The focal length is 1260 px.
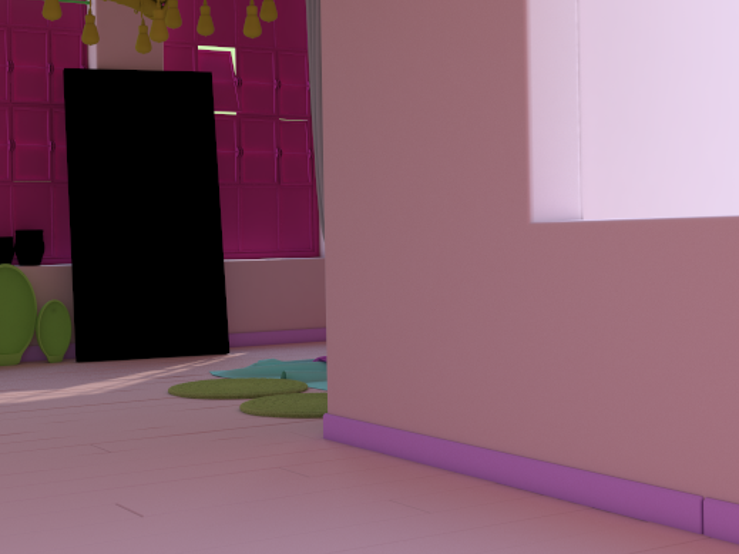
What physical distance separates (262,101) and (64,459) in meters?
5.92

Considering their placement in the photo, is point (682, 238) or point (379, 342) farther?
point (379, 342)

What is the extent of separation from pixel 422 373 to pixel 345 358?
58cm

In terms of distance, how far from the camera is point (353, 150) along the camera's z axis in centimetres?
531

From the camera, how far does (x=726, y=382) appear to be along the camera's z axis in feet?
11.9

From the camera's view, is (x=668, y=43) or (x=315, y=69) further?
(x=315, y=69)

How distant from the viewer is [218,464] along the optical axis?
16.3ft

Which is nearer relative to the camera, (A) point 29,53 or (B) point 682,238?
(B) point 682,238

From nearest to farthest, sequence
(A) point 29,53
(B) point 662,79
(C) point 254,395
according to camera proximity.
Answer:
(B) point 662,79 < (C) point 254,395 < (A) point 29,53

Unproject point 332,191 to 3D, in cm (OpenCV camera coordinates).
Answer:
(-16, -37, 547)

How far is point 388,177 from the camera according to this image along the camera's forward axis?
5.09m

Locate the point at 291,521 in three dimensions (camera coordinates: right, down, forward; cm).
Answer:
(-25, 77, 397)

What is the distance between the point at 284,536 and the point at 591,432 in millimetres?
1065

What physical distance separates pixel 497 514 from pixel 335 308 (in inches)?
66.3

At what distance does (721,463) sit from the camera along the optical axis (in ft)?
12.0

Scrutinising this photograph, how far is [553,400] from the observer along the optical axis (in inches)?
168

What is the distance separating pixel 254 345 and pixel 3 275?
2167 mm

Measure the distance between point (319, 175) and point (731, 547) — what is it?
2.68m

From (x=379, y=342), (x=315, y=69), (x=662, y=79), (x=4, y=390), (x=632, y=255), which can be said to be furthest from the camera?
(x=4, y=390)

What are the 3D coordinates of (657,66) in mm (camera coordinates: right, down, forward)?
(1087, -797, 4758)

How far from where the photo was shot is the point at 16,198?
955cm

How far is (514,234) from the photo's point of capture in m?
4.42

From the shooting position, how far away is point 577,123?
445 cm
